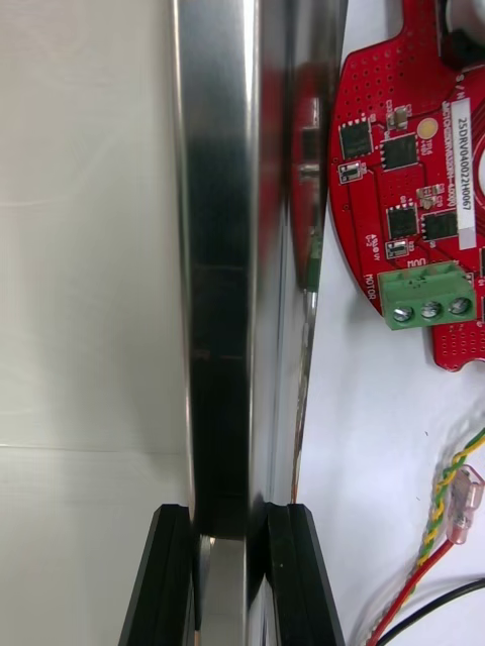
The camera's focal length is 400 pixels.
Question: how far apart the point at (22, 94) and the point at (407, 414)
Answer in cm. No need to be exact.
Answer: 26 cm

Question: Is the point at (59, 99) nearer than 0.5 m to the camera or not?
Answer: yes

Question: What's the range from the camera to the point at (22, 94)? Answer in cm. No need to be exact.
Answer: 18 cm

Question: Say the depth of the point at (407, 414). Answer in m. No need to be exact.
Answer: 0.23 m

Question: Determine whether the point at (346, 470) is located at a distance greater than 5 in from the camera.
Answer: yes

